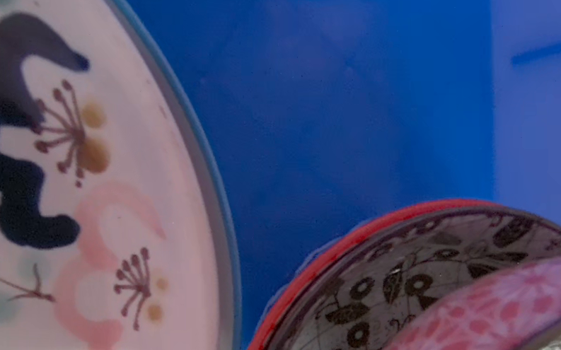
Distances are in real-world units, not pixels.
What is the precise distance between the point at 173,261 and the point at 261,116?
0.219 ft

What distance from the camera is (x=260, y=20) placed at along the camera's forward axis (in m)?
0.169

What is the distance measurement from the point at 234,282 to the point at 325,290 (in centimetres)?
2.6

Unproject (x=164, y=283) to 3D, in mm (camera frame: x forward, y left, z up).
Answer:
(118, 28, -26)

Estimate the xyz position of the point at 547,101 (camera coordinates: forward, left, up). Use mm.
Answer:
(173, -97, 24)

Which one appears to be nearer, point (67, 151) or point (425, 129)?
point (67, 151)

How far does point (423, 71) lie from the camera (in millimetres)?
188

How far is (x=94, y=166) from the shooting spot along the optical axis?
117mm

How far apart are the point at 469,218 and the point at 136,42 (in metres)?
0.082

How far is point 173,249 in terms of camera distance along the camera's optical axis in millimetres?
117

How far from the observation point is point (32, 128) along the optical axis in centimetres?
11.6

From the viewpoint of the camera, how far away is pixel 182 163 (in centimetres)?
11.4

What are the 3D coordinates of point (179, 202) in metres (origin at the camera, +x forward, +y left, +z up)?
(0.116, 0.023, -0.007)

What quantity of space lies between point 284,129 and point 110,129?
2.71 inches

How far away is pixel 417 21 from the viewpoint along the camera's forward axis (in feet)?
0.613

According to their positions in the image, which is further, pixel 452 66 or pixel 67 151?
pixel 452 66

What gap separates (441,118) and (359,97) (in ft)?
0.120

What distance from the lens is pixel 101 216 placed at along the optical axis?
11.9 cm

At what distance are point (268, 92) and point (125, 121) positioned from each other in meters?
0.065

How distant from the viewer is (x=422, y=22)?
18.8cm

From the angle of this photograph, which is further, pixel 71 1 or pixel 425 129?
pixel 425 129
